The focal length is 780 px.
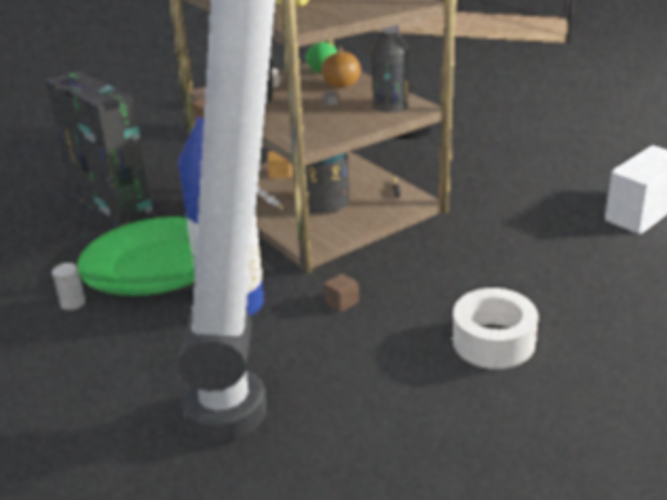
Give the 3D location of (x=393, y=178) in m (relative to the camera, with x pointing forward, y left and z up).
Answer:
(1.443, -0.112, 0.133)

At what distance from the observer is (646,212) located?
1270 mm

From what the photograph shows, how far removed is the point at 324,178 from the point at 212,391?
1.626ft

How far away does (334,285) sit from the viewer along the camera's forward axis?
1.145 meters

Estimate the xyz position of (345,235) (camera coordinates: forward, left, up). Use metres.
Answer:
(1.297, -0.021, 0.025)

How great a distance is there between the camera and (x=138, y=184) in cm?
136.5

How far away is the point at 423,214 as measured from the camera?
4.440ft

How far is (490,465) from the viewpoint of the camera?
2.916 feet

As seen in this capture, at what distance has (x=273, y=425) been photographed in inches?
38.19

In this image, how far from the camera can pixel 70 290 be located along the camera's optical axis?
1176 millimetres

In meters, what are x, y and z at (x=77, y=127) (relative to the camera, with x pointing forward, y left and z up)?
(1.352, 0.411, 0.203)

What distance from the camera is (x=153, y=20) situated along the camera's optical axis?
243.4 cm

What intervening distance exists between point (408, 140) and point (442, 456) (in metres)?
0.875

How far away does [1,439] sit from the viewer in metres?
0.986
